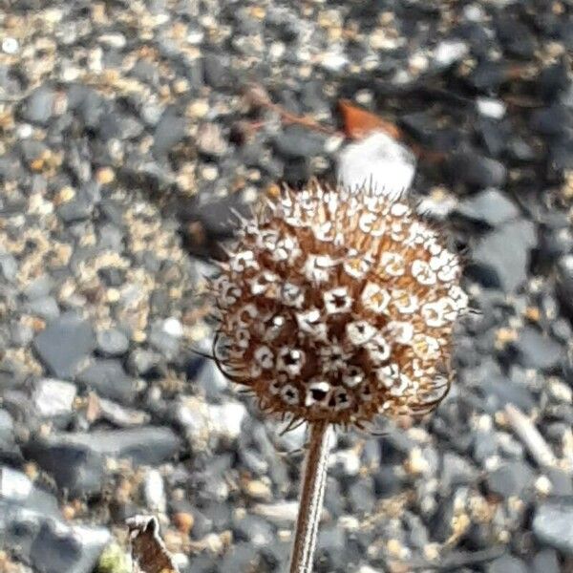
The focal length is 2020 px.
Q1. Quick question, how long is the dark gray stone at (94, 453) in metres?
A1. 0.017 m

Q2. narrower than 0.04 m, the brown seed head scale at (339, 307)? Write 1 for yes and 0 for no.
A2. 1

Q3. Which has the larger distance to the camera, the dried leaf at (365, 122) or the brown seed head scale at (339, 307)?
A3. the dried leaf

Q4. Can you estimate how far the dark gray stone at (94, 453) is from the dried leaf at (365, 122) in metres?
A4. 0.061 m

